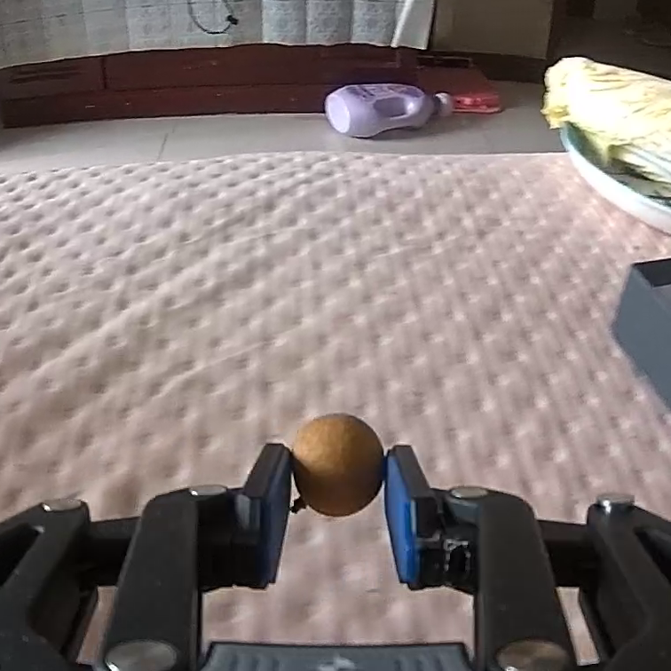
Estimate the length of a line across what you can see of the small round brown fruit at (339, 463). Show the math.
True size ~ 2.4 cm
Endpoints: (333, 415), (346, 517)
Apparent size = sqrt((346 - 333)**2 + (517 - 415)**2) = 103 px
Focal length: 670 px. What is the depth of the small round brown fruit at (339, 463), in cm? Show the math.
Depth = focal length * true size / apparent size = 670 * 2.4 / 103 = 15.6 cm
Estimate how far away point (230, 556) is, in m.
0.103
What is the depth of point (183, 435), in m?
0.261
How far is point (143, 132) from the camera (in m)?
1.624
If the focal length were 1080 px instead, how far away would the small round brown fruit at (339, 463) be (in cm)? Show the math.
Depth = focal length * true size / apparent size = 1080 * 2.4 / 103 = 25.2 cm
